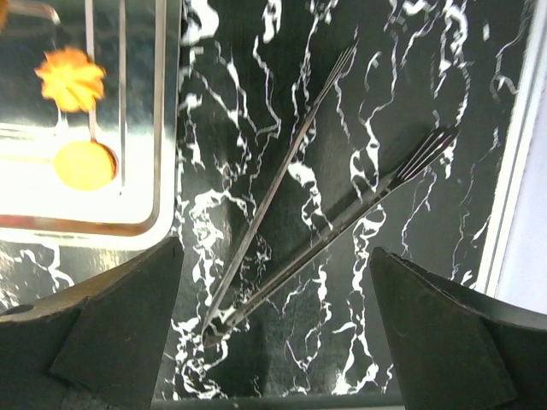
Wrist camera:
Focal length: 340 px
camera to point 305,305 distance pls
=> 0.315 m
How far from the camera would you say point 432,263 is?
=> 0.313 m
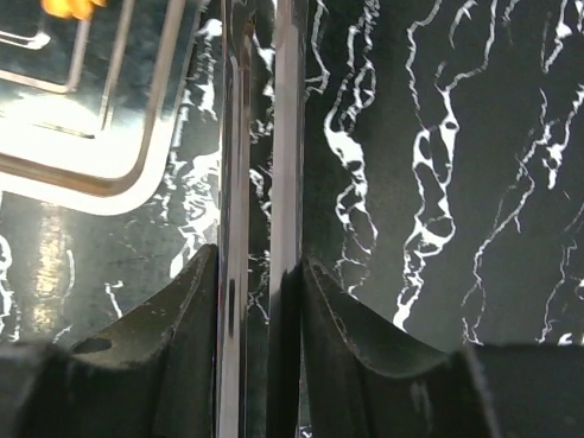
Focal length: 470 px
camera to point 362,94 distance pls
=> 0.275 m
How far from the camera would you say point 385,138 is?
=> 0.281 m
